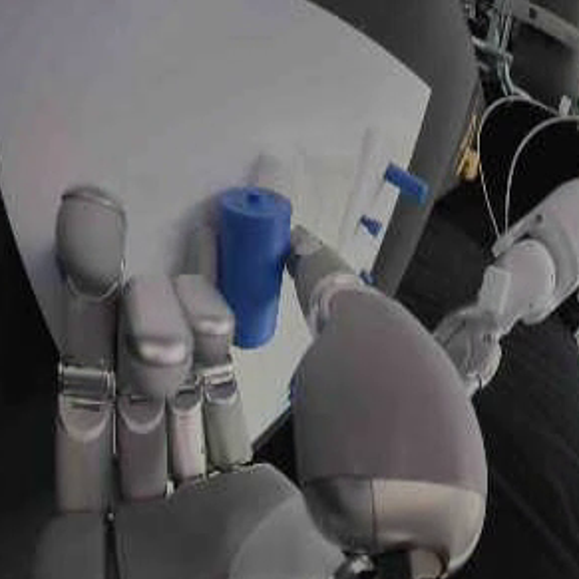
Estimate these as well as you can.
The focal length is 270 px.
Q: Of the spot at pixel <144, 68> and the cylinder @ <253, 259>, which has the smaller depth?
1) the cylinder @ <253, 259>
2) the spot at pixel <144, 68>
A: 2
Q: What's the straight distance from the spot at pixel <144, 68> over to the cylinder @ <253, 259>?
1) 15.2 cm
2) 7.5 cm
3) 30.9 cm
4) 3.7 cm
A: 2
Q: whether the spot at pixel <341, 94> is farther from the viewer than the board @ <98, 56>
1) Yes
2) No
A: 1
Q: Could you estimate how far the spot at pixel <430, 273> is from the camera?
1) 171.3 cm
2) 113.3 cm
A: 1
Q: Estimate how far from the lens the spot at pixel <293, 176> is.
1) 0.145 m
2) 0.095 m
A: 1
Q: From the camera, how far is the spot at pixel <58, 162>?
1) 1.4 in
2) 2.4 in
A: 2
